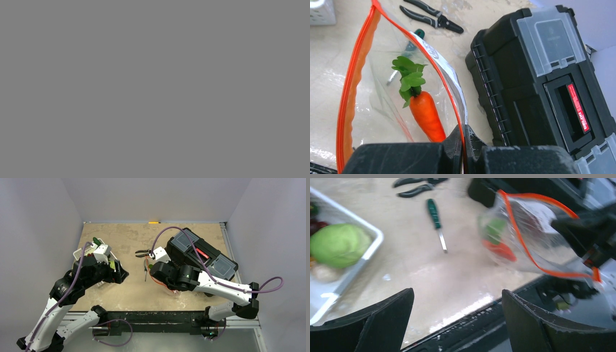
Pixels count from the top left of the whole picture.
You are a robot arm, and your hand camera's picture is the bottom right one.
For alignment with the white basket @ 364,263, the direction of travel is left.
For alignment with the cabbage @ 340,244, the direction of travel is left.
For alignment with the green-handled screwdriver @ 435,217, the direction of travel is left.
